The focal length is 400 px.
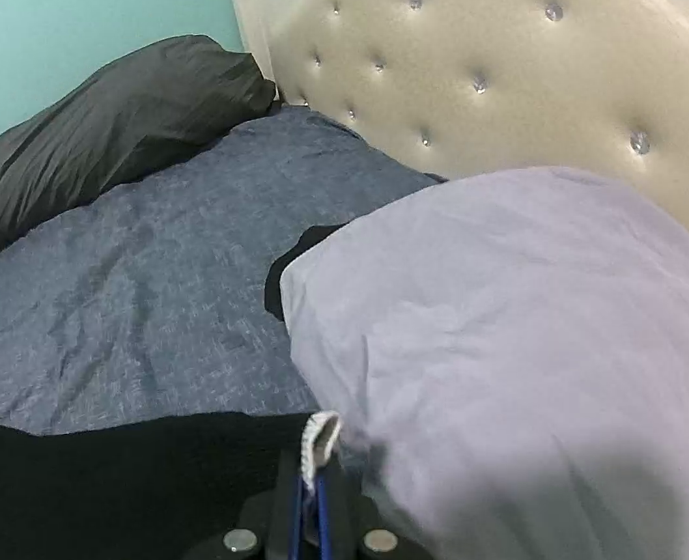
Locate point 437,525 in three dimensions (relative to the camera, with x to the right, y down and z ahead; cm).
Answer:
(3.1, 7.4, 10.5)

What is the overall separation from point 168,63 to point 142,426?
0.71 m

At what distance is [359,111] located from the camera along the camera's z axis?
60.3cm

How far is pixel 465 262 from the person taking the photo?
172 millimetres

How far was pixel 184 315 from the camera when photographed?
35.8cm

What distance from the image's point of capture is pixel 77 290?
43.2 cm

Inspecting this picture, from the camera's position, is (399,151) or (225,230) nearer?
(225,230)

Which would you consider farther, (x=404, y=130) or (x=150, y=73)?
(x=150, y=73)

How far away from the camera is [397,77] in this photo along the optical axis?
485 millimetres

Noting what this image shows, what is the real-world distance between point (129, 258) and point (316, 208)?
0.815 ft

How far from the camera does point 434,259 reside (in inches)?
7.23

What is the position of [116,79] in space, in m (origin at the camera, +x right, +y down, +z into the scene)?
(-0.439, -0.438, 0.650)

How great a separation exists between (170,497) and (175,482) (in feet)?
0.03

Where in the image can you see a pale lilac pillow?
[570,369]

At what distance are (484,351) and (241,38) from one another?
1074mm

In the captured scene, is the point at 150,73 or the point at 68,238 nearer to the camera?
the point at 68,238

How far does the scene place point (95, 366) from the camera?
1.053ft

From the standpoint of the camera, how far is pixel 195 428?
0.755 feet
